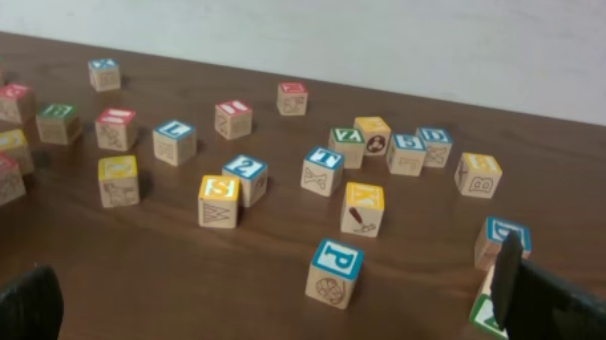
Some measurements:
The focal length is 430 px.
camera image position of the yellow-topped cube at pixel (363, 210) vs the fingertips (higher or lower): Higher
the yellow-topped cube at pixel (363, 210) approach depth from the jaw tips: 21.8 centimeters
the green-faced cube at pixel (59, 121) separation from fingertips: 38.7 centimeters
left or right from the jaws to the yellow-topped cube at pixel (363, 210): Right
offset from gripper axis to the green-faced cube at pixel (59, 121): 21.1 centimeters to the left, 7.9 centimeters down
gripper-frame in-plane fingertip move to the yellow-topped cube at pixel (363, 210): 6.8 centimeters to the right, 11.6 centimeters down
